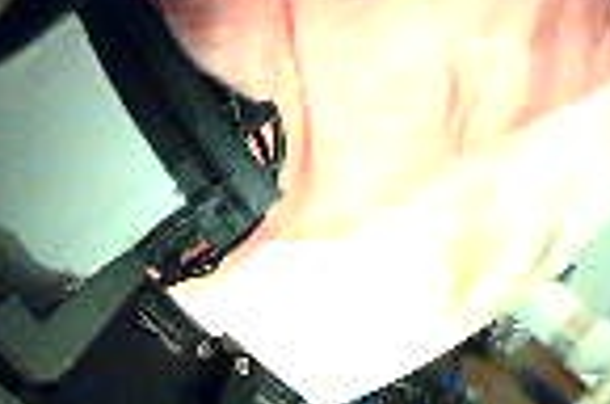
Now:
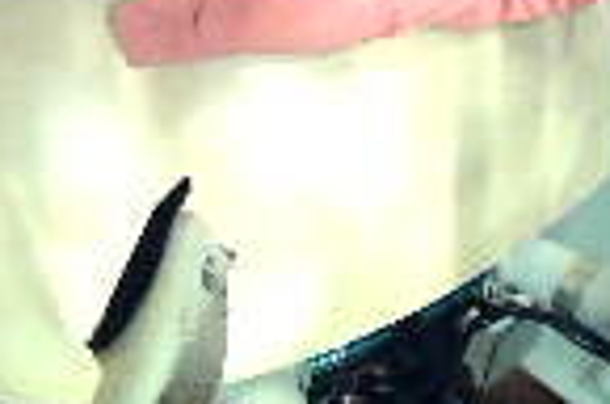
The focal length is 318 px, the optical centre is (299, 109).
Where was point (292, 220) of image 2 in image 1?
[297, 352]
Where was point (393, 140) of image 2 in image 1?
[392, 281]
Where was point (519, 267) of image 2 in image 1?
[526, 307]
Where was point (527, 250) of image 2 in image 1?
[531, 298]
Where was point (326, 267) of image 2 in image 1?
[331, 367]
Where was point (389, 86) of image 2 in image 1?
[388, 245]
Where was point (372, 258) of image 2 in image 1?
[374, 352]
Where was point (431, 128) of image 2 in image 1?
[434, 258]
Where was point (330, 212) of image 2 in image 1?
[331, 340]
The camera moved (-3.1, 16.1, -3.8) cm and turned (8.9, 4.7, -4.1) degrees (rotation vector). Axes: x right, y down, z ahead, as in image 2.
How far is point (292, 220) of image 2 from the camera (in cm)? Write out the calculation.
In image 1: (297, 352)
Lens distortion: too large to triangulate
Depth ≈ 23.8 cm
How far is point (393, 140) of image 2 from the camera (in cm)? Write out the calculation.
In image 1: (392, 281)
Lens distortion: too large to triangulate
Depth ≈ 26.2 cm
